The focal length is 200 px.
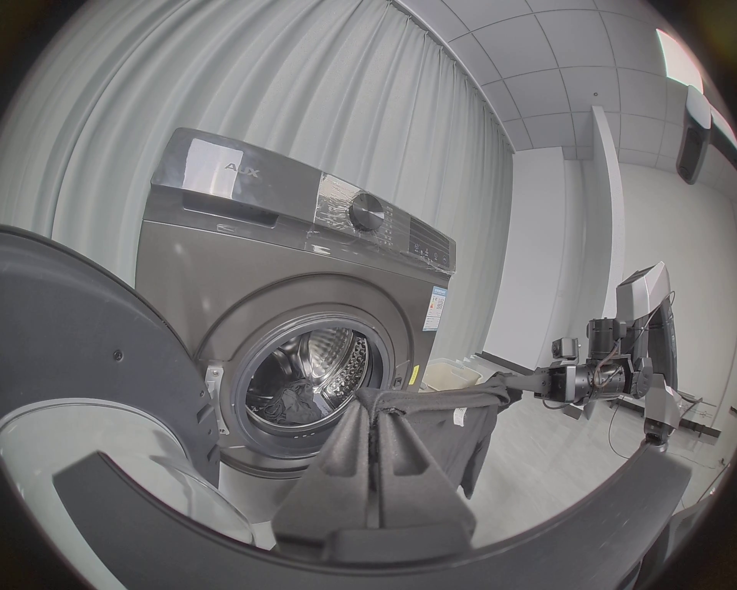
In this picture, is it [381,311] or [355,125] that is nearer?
[381,311]

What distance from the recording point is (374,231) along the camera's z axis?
12.62 inches

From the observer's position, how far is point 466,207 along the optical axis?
1.443 m

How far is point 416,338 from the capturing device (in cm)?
45.9

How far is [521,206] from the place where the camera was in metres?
2.053

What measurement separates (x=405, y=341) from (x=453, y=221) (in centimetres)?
123.6

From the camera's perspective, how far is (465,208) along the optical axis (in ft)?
4.707

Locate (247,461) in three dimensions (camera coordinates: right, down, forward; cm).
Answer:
(-23.3, 32.4, 27.7)

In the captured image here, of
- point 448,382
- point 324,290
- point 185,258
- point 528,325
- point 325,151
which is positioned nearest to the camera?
point 185,258

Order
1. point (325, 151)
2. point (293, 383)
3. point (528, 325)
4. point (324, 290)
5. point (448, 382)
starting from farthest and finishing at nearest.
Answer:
point (528, 325)
point (448, 382)
point (325, 151)
point (293, 383)
point (324, 290)

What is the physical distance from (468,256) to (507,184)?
1477 millimetres

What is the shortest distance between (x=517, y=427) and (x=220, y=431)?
1.520 metres

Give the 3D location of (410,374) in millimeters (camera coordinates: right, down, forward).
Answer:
(106, 202, 477)

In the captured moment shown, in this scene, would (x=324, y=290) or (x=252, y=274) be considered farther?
(x=324, y=290)

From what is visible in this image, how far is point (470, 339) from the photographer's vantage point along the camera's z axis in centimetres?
198.4

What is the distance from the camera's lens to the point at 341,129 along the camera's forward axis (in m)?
0.763

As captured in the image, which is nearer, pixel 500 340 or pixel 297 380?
pixel 297 380

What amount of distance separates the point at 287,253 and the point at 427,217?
1133 mm

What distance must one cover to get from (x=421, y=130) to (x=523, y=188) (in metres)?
2.037

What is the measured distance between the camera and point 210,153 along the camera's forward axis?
168 mm

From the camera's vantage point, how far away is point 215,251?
0.203 meters

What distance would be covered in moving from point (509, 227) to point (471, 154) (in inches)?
49.84

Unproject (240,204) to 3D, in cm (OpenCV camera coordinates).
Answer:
(-15.3, -10.7, 20.1)
